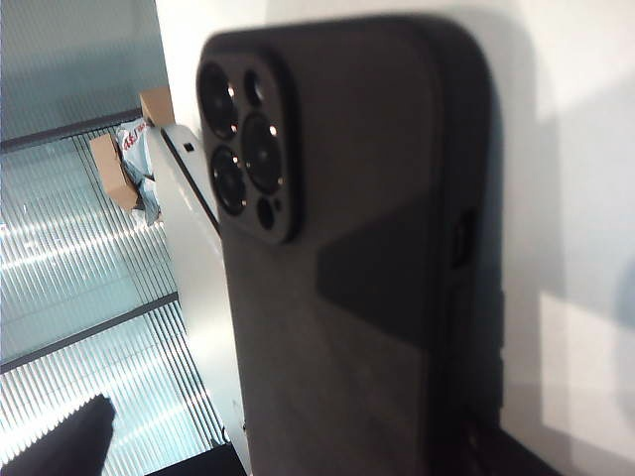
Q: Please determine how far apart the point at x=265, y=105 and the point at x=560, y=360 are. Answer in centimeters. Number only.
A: 6.7
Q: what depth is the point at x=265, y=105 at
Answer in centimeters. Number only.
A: 8.7
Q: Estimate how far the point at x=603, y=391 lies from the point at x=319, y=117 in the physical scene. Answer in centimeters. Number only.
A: 6.1
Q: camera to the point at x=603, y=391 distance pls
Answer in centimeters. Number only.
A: 6.3
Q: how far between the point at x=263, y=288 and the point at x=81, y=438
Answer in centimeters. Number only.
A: 5.2
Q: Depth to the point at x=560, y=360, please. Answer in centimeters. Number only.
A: 6.8
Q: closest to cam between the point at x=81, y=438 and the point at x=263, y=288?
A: point at x=81, y=438
